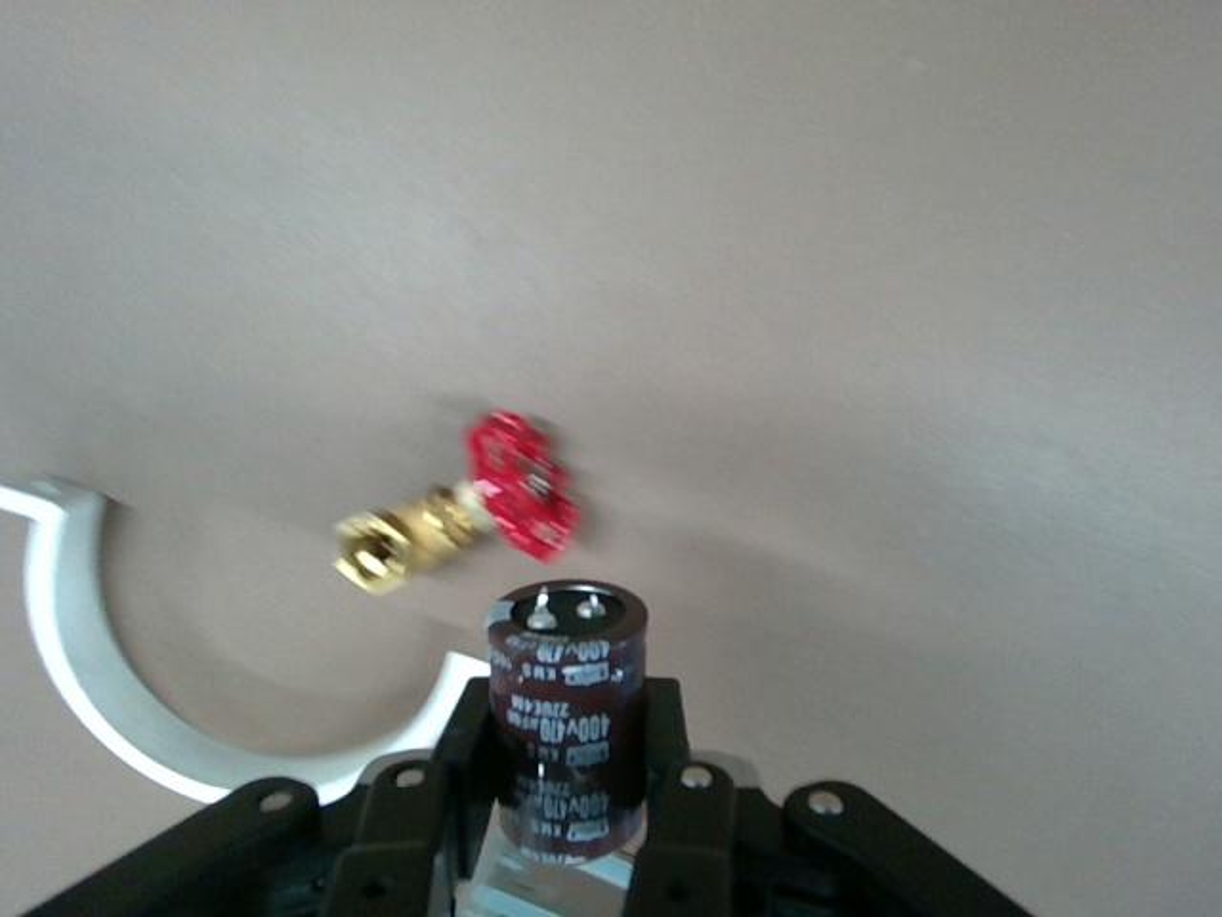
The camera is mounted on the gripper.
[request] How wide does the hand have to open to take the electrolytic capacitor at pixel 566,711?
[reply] I'd estimate 0.027 m.
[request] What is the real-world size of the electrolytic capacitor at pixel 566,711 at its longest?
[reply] Best guess, 0.052 m.
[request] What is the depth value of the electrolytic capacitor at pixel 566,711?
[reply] About 0.129 m from the camera.
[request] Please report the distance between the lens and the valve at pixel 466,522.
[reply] 0.247 m, roughly.
